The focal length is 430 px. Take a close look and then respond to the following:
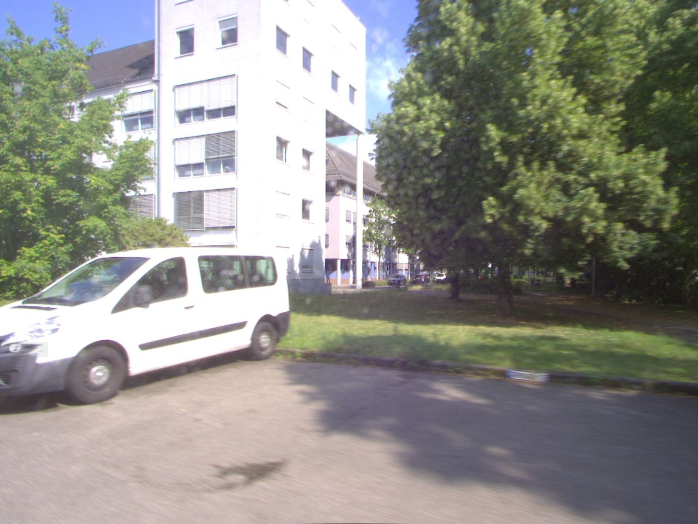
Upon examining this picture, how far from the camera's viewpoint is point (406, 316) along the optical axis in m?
14.7

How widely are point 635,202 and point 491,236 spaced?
3151 millimetres

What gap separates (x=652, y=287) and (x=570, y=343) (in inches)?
629

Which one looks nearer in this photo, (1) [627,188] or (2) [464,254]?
(1) [627,188]

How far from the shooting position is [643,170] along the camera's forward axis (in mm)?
9628

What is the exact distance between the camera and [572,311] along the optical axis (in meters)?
17.0

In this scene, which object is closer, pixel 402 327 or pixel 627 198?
pixel 627 198

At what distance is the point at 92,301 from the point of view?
218 inches

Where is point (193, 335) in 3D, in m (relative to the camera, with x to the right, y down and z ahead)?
(-2.45, 1.11, 6.74)

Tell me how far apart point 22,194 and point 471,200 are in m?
12.0

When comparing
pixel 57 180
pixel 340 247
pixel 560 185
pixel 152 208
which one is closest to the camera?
pixel 560 185

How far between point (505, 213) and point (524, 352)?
3696mm

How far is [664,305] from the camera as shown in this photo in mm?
19804

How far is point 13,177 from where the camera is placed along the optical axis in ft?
35.8

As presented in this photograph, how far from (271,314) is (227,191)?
1747cm

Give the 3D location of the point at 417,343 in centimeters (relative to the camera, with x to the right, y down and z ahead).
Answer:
(125, 143, 777)

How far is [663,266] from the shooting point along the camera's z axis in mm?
19068

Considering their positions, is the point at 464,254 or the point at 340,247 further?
the point at 340,247

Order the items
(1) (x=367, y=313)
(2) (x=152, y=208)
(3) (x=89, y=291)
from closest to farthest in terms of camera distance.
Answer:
1. (3) (x=89, y=291)
2. (1) (x=367, y=313)
3. (2) (x=152, y=208)

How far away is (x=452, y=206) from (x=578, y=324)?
526 centimetres

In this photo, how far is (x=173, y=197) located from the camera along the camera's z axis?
26006 mm

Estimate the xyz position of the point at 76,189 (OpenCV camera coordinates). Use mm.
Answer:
(-7874, -2005, 12464)

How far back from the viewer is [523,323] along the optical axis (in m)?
13.3
